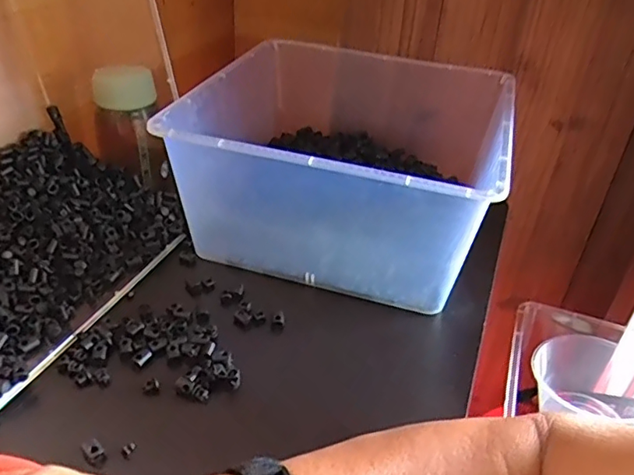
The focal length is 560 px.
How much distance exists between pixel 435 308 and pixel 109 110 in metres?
0.38

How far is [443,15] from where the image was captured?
620 mm

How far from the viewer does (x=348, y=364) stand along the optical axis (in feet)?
1.55

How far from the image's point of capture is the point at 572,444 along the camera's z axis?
303mm

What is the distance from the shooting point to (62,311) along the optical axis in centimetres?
46.1

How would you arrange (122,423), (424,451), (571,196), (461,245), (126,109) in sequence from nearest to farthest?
(424,451)
(122,423)
(461,245)
(126,109)
(571,196)

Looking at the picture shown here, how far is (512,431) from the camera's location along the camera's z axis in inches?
12.62

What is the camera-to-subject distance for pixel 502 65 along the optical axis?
639 mm

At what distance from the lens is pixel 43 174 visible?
551 mm

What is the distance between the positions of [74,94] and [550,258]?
2.306 feet

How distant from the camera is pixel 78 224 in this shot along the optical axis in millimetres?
534

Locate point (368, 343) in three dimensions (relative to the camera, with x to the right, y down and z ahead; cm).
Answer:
(4.5, 9.1, 48.4)

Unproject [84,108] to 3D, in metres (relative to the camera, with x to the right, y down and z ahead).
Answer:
(-0.272, -0.151, 0.658)

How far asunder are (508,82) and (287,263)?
0.31 m

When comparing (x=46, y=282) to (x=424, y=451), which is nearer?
(x=424, y=451)

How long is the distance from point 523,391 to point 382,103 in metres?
0.44

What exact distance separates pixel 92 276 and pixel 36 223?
0.07m

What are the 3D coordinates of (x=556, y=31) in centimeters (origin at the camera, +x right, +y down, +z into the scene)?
(25.1, -21.6, 59.1)

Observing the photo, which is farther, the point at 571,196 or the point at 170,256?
the point at 571,196

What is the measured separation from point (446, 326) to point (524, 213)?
0.38 meters

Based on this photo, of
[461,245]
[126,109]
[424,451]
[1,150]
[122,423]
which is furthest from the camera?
[126,109]

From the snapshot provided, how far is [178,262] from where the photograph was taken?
0.55m

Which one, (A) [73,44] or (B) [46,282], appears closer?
(B) [46,282]
